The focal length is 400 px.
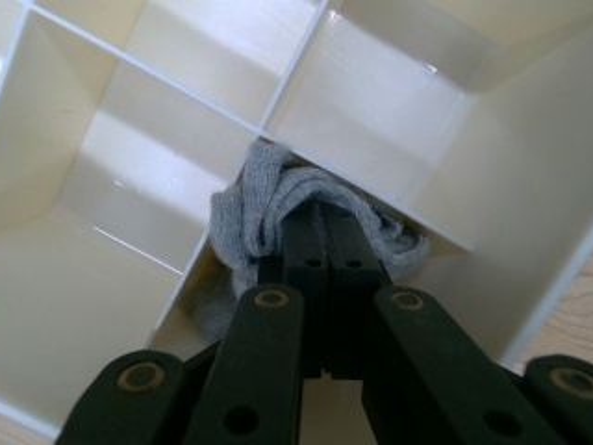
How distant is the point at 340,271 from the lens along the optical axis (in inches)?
2.88

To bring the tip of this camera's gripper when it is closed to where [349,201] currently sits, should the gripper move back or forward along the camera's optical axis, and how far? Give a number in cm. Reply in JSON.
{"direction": "back", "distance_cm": 1.7}

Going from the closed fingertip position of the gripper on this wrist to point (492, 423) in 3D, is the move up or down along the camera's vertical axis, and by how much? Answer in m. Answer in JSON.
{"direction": "down", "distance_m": 0.017}

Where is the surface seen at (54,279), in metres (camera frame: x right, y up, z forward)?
(-0.069, -0.016, 0.112)

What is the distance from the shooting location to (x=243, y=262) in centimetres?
9.2

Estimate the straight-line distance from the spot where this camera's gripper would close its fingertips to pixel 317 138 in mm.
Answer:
44

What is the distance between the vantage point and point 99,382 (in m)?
0.05

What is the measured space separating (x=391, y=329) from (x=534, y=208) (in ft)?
0.15

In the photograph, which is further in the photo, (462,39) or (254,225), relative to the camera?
(462,39)

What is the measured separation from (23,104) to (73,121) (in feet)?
0.09

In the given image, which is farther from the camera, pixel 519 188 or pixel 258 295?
pixel 519 188

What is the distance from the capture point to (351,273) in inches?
2.87

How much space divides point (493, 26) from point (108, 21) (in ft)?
0.39

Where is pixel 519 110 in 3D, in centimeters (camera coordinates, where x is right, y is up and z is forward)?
(5.9, 3.0, 10.9)

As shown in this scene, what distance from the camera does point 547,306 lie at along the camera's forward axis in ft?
0.23

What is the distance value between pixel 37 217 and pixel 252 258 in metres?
0.09

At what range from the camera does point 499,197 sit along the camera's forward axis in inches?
3.84

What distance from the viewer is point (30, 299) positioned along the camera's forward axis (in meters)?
0.10

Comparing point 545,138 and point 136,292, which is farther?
point 136,292

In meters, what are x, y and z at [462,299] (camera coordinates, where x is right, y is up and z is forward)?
(0.037, -0.017, 0.091)

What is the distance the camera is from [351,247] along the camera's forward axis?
0.264 ft

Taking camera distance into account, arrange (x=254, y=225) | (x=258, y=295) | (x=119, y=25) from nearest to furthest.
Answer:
(x=258, y=295) < (x=254, y=225) < (x=119, y=25)

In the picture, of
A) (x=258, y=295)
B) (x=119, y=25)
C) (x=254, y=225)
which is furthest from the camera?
(x=119, y=25)

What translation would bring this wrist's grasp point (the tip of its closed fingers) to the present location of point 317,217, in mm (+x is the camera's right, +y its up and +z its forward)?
(0, 8, -20)

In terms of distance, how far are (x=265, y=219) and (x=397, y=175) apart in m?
0.07

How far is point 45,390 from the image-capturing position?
79mm
